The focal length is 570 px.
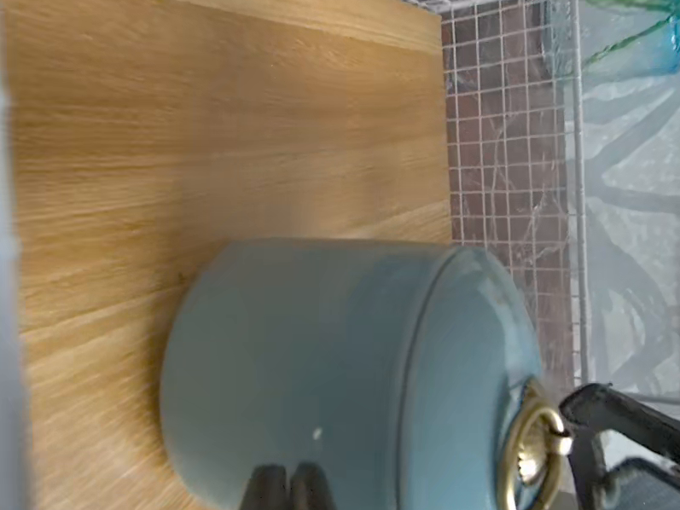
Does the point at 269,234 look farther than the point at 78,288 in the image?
Yes

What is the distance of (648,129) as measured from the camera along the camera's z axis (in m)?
0.711

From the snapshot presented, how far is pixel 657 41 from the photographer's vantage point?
0.550 m

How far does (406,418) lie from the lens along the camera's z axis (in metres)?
0.123

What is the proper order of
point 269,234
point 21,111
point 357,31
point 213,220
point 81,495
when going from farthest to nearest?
point 357,31, point 269,234, point 213,220, point 81,495, point 21,111

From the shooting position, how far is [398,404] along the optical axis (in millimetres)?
124

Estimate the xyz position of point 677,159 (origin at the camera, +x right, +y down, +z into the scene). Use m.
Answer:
(0.392, -0.110, 0.703)

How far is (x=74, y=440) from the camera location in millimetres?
138

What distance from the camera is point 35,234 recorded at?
0.408 ft

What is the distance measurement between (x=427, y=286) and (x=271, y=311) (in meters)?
0.039

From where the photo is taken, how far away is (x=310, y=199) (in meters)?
0.217

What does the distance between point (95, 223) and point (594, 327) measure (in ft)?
2.470

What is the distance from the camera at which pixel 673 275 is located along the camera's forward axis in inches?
28.69

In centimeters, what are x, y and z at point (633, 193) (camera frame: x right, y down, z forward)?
(35.3, -7.6, 73.2)

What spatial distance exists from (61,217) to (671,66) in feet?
1.968

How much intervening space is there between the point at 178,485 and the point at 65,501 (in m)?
0.037

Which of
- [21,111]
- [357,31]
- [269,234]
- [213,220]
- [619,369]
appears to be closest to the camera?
[21,111]

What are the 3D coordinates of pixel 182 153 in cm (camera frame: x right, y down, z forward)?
(-4.6, -2.8, 16.0)

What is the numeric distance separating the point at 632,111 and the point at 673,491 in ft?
2.116

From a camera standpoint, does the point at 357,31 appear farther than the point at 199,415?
Yes

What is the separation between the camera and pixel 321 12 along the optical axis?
217 mm

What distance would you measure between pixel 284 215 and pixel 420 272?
7.8 centimetres
